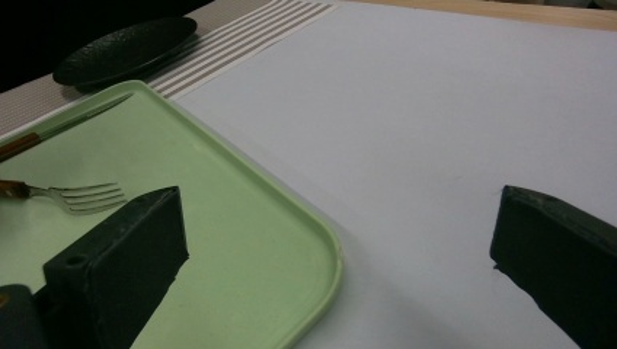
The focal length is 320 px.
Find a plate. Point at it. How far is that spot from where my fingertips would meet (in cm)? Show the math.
Where the fingertips would meet: at (332, 192), depth ≈ 11.2 cm
Plate: at (134, 50), depth ≈ 47.6 cm
Ahead = object depth − fingertip depth = 47.6 − 11.2 = 36.4 cm
Right of the fingertips ≈ -27.1 cm
Down from the fingertips ≈ -19.5 cm
Straight-line distance = √(ahead² + right² + down²) = √(36.4² + (-27.1)² + (-19.5)²) = 49.4 cm
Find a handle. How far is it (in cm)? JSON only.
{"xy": [31, 140], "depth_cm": 33.2}
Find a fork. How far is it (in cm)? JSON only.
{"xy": [82, 199], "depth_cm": 24.9}
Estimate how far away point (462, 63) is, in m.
0.286
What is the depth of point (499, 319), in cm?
13.4
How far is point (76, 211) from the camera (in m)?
0.240
